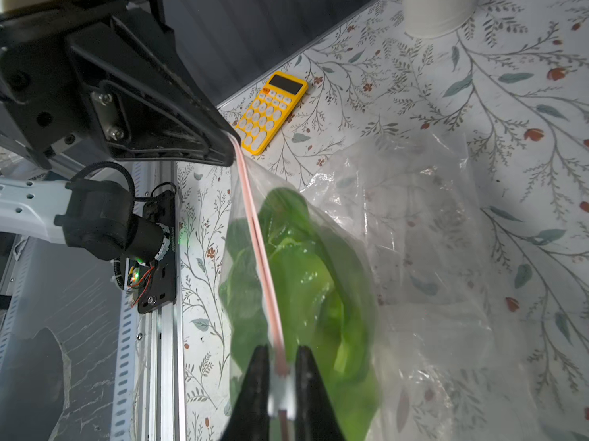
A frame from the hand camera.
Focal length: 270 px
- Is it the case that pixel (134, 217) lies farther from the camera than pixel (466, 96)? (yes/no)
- Yes
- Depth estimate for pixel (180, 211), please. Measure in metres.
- 0.461 m
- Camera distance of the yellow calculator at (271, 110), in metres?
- 0.434 m
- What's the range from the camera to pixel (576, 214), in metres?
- 0.242 m
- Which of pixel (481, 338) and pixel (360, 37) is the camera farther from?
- Pixel (360, 37)
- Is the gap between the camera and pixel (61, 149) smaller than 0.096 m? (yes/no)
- No
